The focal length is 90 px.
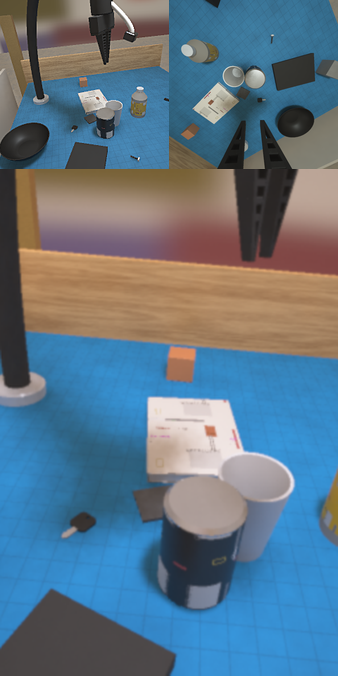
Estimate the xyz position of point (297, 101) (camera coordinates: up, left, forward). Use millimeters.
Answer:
(-90, -231, 450)

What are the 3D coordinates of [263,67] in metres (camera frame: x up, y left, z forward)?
(0.079, -0.046, 0.388)

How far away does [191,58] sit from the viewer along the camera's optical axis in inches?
10.32

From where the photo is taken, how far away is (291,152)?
1.809 ft

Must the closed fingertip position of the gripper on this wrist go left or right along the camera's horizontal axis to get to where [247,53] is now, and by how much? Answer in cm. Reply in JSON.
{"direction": "left", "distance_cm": 2.6}

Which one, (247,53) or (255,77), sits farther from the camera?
(247,53)

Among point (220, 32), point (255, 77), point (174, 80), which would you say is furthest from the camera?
point (174, 80)

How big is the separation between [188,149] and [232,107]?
1.372 ft

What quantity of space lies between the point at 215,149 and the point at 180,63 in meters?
0.539

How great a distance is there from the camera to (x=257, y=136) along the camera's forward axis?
517 mm

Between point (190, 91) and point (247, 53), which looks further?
point (190, 91)

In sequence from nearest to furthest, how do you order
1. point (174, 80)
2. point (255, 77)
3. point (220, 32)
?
point (255, 77) → point (220, 32) → point (174, 80)

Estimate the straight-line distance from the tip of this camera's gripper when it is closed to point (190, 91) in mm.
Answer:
437

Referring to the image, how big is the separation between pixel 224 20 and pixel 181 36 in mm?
186

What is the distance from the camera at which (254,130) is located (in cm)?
50.3

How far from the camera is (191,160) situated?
0.508 m

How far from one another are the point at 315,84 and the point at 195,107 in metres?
0.610

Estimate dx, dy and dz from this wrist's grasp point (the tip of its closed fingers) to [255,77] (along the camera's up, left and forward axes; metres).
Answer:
(0.069, -0.008, 0.189)

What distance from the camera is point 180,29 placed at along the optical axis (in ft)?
1.090

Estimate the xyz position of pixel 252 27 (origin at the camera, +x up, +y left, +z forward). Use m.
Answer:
(0.228, 0.004, 0.338)

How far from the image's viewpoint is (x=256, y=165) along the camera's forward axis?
2.054ft

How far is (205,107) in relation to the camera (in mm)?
426

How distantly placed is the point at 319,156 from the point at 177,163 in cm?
75.9

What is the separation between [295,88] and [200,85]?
18.28 inches

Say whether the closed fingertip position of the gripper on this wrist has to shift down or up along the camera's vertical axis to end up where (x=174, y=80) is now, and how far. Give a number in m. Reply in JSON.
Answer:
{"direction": "up", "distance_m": 0.065}

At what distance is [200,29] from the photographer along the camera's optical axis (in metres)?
0.334

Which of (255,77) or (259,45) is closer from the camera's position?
(255,77)
